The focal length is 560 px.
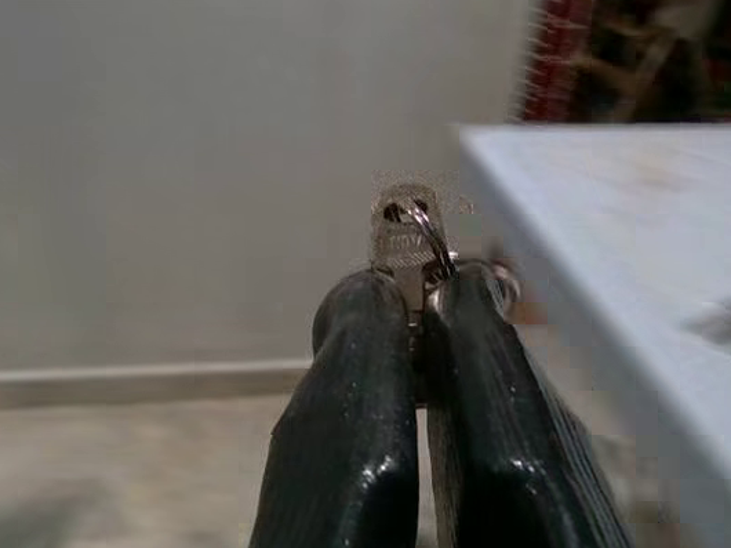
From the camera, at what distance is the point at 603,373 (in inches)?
10.18

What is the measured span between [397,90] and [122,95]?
417 mm

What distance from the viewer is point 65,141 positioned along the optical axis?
2.833 feet

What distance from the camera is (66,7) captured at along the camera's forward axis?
792 millimetres

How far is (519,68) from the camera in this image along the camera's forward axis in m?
0.862

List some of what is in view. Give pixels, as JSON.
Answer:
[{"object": "key ring", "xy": [410, 225]}]

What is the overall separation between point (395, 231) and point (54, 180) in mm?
940

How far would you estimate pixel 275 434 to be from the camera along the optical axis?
0.217 ft

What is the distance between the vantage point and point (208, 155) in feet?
2.923

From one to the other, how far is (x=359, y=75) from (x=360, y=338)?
33.13 inches

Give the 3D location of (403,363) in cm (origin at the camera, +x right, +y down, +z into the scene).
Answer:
(0.5, 1.1, 7.1)

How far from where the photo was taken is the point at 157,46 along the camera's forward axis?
0.816m

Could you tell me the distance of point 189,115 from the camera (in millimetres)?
860

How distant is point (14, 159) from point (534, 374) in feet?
3.271

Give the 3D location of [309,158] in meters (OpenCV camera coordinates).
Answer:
(-0.090, -0.188, 0.909)

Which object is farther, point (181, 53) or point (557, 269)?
point (181, 53)

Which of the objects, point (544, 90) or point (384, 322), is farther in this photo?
point (544, 90)

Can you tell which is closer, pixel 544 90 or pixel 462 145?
pixel 462 145
